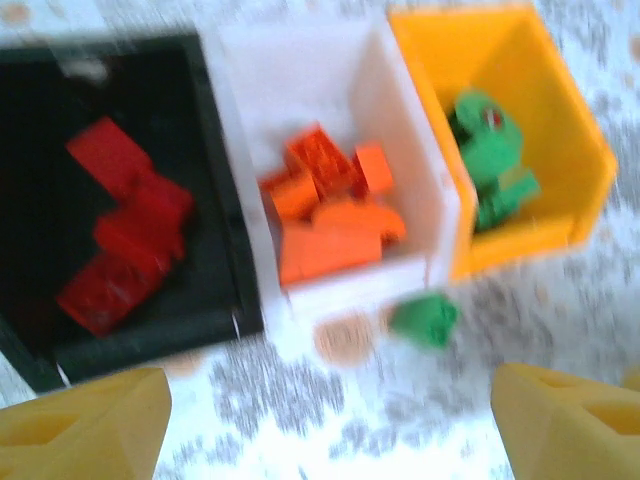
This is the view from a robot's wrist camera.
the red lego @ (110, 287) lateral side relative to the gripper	Left.
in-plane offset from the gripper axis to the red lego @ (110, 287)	0.127 metres left; 0.051 metres down.
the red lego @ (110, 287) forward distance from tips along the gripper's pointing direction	0.121 metres.
